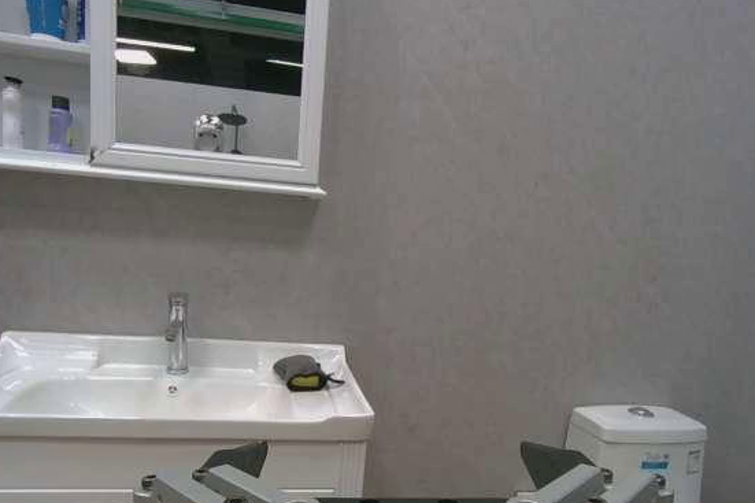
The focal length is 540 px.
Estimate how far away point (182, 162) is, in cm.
114.2
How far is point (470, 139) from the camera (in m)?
1.361
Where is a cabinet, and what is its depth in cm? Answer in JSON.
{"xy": [314, 78], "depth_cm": 116.2}
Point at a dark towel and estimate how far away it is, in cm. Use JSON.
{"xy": [302, 370], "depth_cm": 120.0}
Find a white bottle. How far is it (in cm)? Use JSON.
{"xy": [11, 113], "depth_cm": 111.5}
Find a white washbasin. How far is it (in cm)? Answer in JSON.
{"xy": [19, 394], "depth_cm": 108.9}
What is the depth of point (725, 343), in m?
1.597
